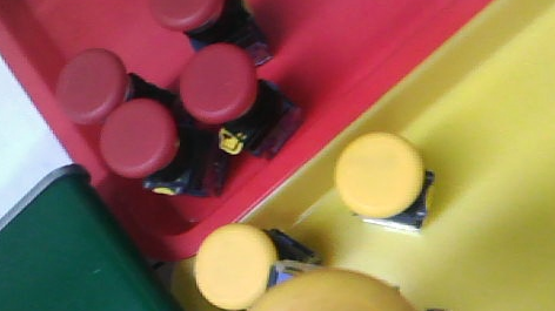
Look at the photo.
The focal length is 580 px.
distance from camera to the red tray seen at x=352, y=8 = 34 cm
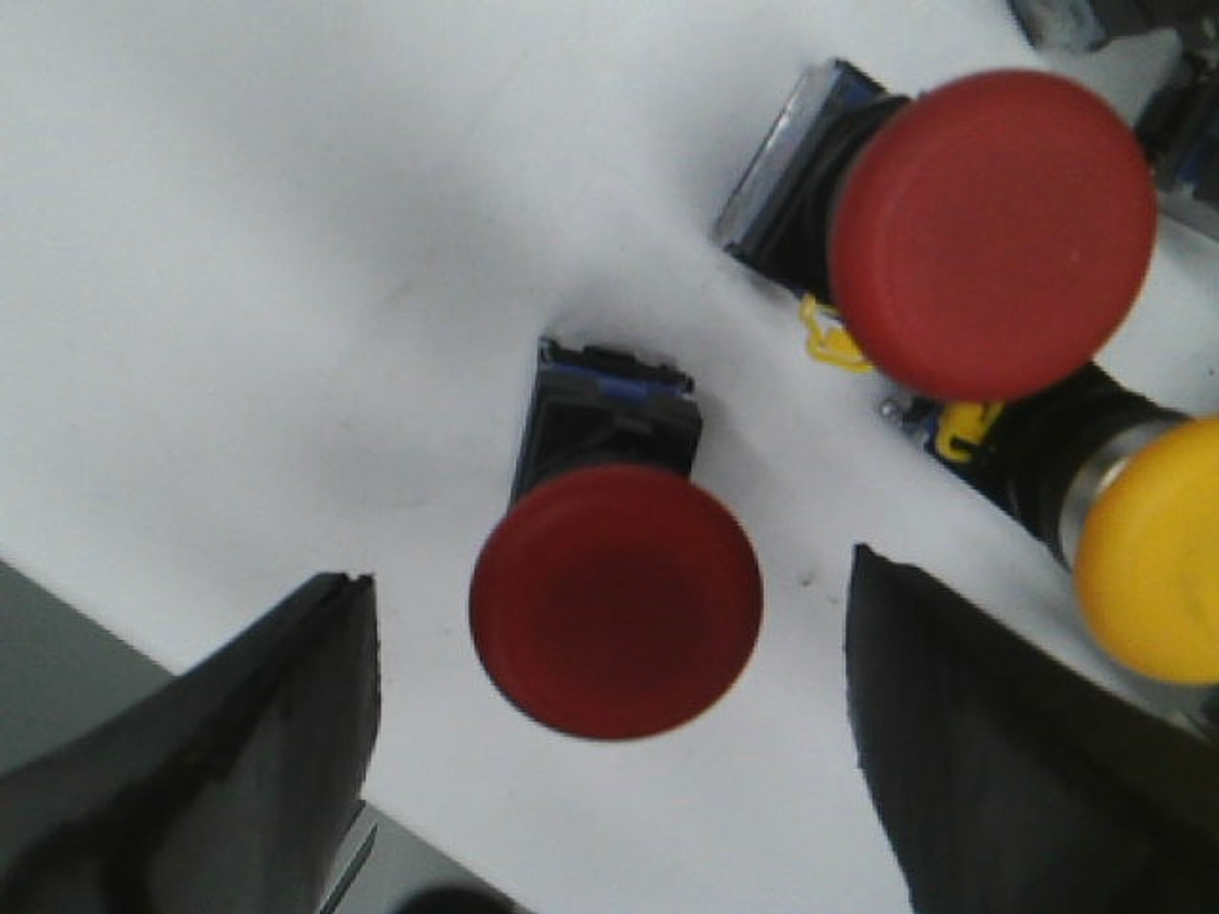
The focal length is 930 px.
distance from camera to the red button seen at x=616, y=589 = 12 cm
